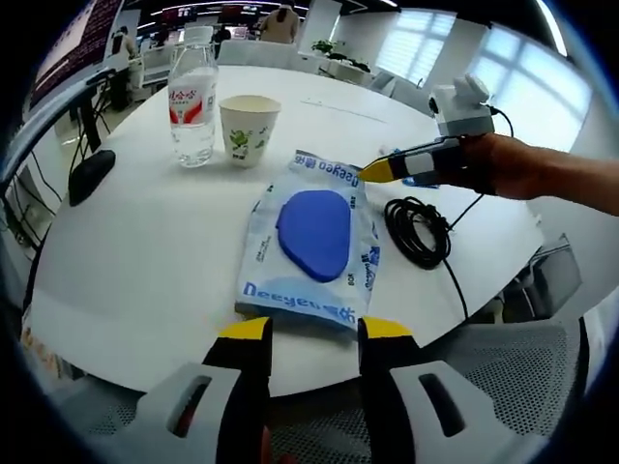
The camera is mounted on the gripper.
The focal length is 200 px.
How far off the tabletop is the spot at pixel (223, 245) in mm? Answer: 0
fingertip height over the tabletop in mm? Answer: 34
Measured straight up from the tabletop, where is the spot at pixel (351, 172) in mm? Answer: 21
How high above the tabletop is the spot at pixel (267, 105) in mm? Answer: 73
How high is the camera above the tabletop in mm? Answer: 159
